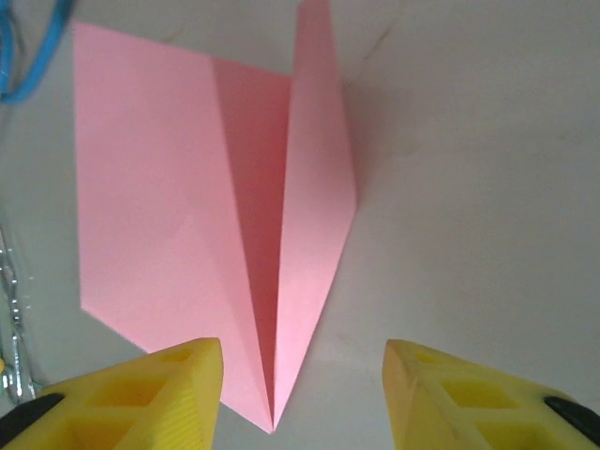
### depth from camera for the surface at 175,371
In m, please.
Approximately 0.072 m.

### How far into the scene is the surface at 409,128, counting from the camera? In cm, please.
Looks like 16.0 cm.

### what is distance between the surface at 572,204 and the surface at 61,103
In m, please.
It comes to 0.331 m.

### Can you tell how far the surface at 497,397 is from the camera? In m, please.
It's roughly 0.068 m from the lens.

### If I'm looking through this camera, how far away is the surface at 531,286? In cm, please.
It's 14.6 cm away.

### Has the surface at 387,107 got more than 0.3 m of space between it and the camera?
No

